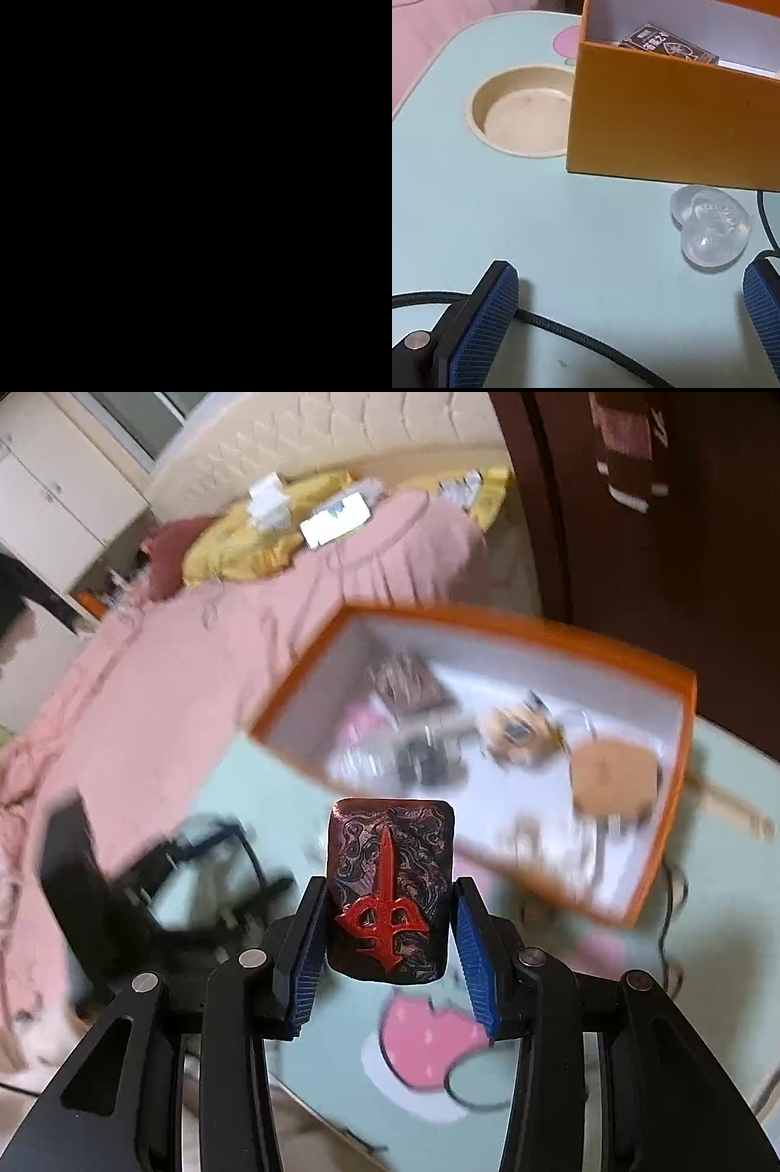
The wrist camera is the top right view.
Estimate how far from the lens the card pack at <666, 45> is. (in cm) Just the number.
20.6

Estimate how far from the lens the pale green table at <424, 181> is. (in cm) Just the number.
15.8

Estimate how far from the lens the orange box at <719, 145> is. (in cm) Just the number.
14.6

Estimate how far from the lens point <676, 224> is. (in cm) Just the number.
15.6

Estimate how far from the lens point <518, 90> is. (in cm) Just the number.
21.7

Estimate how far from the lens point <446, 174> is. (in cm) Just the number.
16.1

